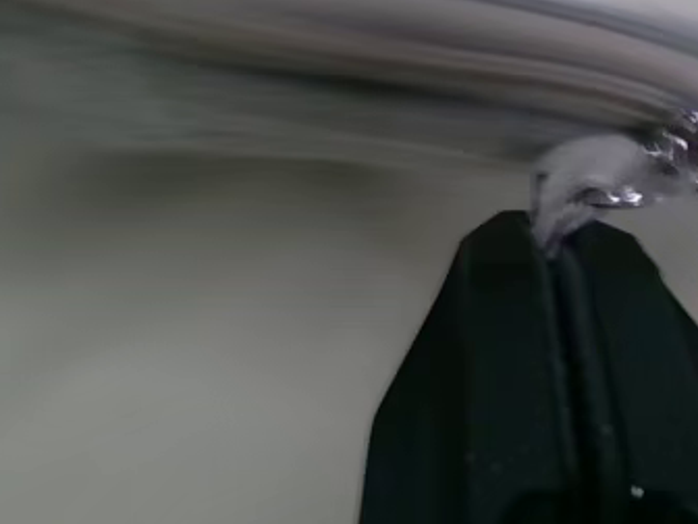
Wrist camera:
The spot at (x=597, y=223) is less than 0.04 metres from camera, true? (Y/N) N
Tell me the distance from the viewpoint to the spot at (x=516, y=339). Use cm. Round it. about 7 centimetres
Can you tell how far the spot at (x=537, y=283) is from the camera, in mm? about 74 millimetres
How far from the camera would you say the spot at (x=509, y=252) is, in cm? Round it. about 8 centimetres
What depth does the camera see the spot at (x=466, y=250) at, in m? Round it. about 0.08 metres
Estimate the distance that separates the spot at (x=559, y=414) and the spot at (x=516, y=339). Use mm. about 7 millimetres
